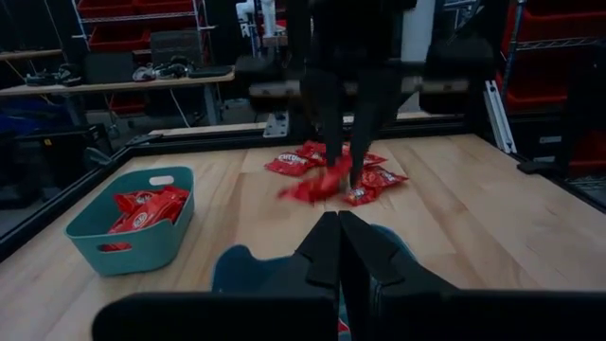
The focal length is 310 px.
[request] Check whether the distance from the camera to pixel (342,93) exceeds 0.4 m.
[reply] No.
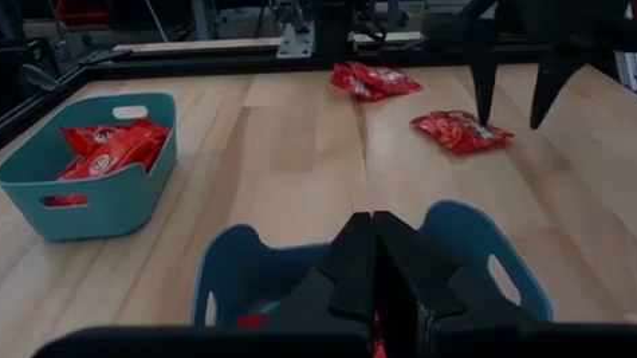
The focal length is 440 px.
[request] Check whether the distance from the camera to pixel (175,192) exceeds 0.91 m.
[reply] No.
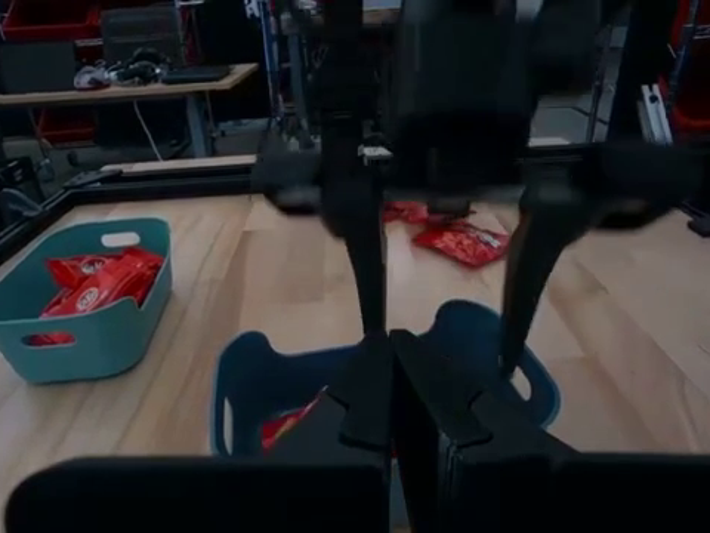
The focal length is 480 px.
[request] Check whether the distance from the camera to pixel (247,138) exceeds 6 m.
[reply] No.
